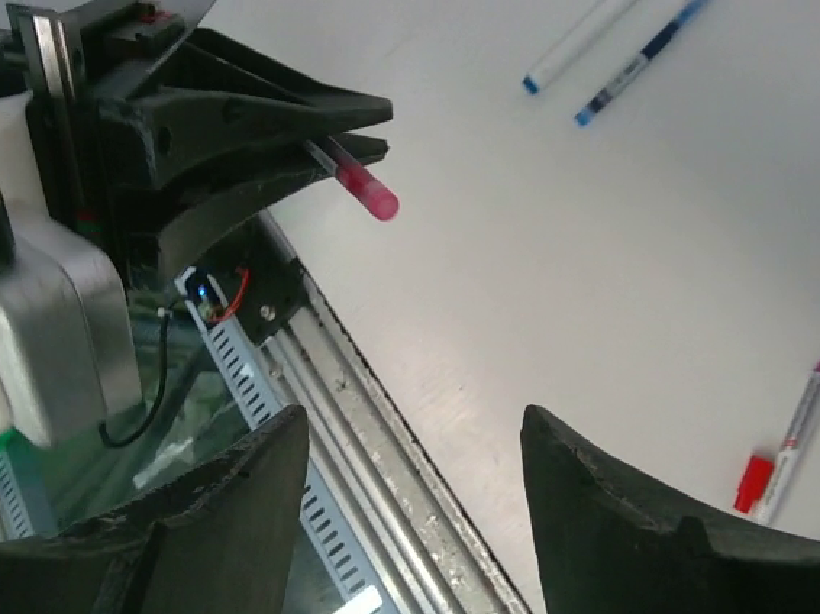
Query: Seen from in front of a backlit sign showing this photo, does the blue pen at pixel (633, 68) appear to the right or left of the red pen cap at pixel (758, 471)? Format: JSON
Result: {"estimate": "left"}
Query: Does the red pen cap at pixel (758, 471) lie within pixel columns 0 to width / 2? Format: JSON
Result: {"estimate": "no"}
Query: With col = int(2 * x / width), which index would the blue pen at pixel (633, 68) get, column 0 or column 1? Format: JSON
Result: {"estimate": "column 1"}
